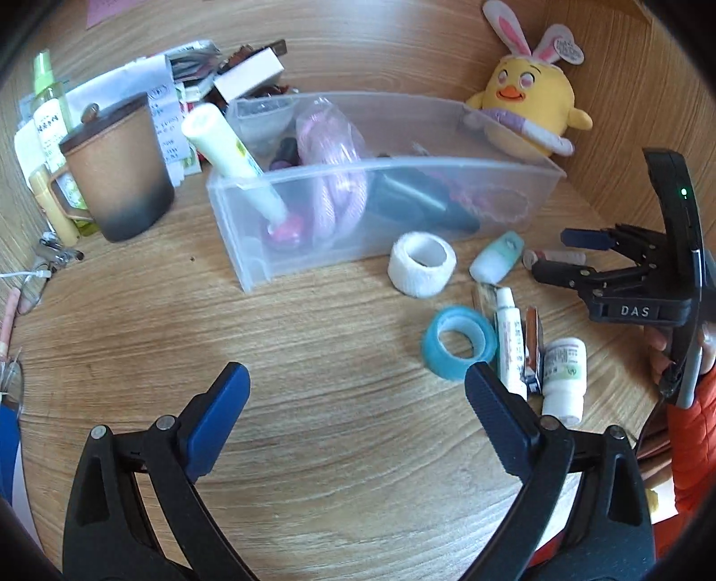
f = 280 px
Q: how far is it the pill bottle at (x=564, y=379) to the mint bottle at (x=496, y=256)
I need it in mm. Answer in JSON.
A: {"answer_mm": 101}
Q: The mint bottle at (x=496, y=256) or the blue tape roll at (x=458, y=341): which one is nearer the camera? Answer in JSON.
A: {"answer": "blue tape roll"}
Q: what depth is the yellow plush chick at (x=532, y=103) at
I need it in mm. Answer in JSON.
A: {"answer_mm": 247}
